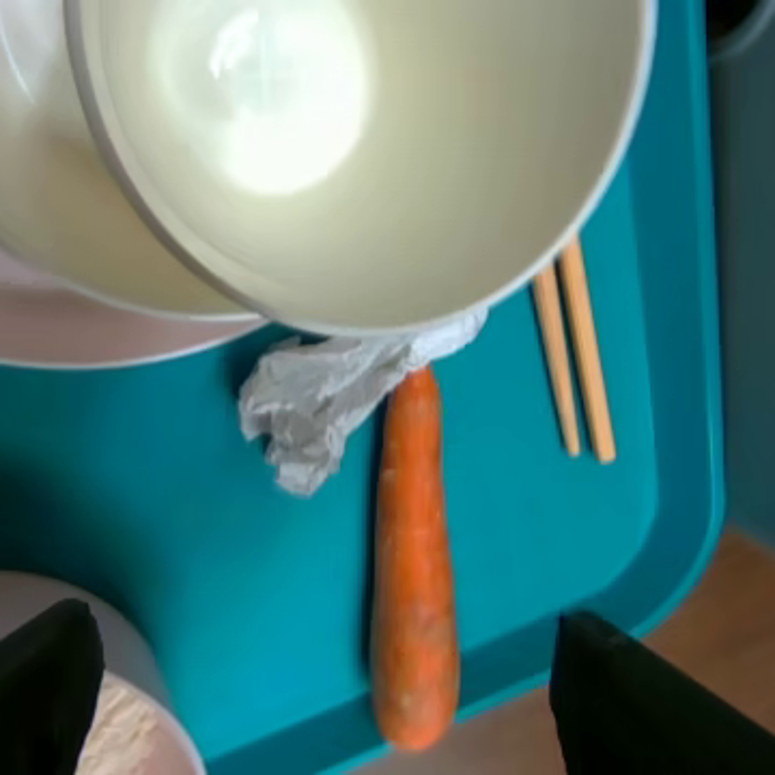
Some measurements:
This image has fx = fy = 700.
Compare the bowl @ 349,130 and the crumpled napkin @ 317,410: which is nearer the fingertips? Reply in plain English.
Answer: Out of the bowl @ 349,130 and the crumpled napkin @ 317,410, the TCP is closer to the crumpled napkin.
You're trying to reach the carrot @ 412,562. Move left or right? Reply in plain English.
Answer: To line up with the carrot @ 412,562, the gripper must shift right.
How far in the gripper's pointing direction does the carrot @ 412,562 lie beyond the fingertips? No need to be exact. Reply in plain English.
Answer: The forward distance from the fingertips along the gripper's axis to the carrot @ 412,562 is 9 cm.
